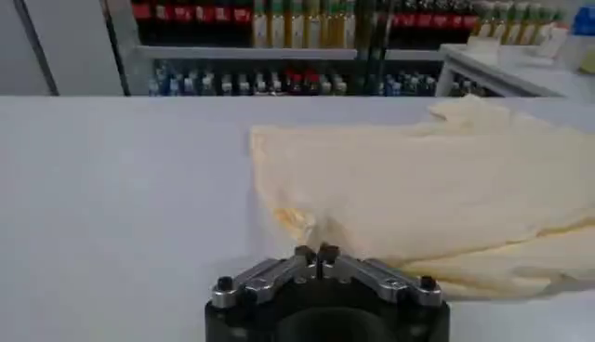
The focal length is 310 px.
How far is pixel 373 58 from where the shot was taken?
48.37 inches

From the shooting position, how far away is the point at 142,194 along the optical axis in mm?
323

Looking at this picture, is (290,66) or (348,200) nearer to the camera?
(348,200)

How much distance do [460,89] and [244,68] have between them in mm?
1032

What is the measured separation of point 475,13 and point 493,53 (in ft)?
1.244

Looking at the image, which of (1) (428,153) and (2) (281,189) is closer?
(2) (281,189)

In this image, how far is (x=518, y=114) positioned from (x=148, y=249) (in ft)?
2.093

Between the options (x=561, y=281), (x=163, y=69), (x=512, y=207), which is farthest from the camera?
(x=163, y=69)

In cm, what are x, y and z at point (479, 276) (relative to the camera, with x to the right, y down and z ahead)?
(14.5, 8.1, 24.4)

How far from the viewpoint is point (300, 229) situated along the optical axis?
283 millimetres

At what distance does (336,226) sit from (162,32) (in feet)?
3.912

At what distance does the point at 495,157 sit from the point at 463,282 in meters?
0.251

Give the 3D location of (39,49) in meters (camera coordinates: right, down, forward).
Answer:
(-1.371, -0.663, 1.614)

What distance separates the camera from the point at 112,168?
35.9cm

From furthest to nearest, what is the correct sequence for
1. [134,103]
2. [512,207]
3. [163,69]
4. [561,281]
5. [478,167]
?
[163,69]
[134,103]
[478,167]
[512,207]
[561,281]

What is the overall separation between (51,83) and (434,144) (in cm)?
208.0

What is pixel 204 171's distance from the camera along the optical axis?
366 mm

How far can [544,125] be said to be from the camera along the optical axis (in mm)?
527

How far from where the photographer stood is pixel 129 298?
22.3 centimetres

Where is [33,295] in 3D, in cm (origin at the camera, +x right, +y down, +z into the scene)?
(-19.2, 8.7, 22.1)

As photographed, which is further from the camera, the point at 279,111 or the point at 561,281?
the point at 279,111

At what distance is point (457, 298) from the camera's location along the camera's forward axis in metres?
0.242

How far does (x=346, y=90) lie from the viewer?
1422mm
